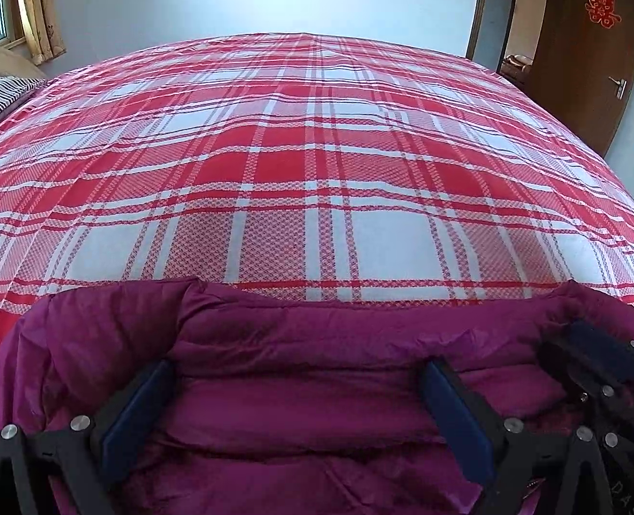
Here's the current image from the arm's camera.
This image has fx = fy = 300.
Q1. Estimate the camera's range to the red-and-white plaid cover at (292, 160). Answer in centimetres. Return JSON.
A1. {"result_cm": 19.1}

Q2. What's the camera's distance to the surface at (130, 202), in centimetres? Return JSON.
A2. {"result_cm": 16.5}

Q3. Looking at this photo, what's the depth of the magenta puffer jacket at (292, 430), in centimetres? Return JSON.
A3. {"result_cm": 8.2}

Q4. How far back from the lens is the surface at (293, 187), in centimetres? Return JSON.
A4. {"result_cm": 17.1}

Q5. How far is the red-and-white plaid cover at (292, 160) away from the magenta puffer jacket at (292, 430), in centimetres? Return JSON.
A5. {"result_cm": 16.1}

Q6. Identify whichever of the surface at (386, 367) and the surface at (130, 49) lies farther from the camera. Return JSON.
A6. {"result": "surface at (130, 49)"}

